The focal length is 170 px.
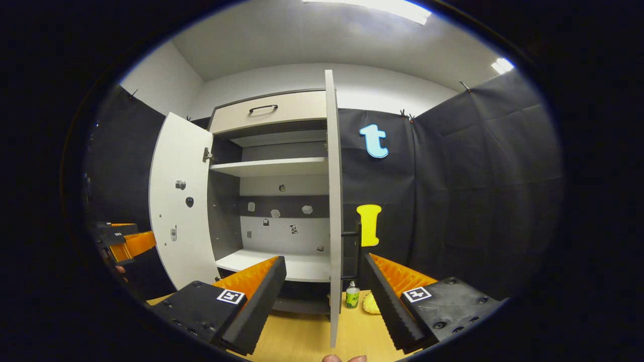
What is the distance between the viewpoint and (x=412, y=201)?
915mm

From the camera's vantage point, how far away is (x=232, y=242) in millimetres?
564

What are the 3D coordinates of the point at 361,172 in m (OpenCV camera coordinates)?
(0.229, -0.081, 0.925)

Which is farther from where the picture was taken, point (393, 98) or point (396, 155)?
point (393, 98)

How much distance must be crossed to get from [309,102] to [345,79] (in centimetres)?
141.9

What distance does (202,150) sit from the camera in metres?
0.406

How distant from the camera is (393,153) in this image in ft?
3.117

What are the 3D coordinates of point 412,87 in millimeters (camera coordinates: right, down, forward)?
(1089, -1346, 1400)

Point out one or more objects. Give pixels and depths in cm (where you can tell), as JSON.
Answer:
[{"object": "small green-labelled bottle", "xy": [351, 297], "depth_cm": 53.7}, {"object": "wooden floor", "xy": [302, 342]}]

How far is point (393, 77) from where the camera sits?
1.428 meters

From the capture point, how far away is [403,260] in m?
0.866

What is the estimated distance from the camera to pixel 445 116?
0.684 metres

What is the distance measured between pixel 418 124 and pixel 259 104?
1.026 metres

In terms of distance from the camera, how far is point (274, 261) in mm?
127

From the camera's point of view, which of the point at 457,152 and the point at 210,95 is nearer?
the point at 457,152

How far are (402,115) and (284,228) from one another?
3.789ft

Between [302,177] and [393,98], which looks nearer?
[302,177]

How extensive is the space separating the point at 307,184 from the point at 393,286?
2.067ft
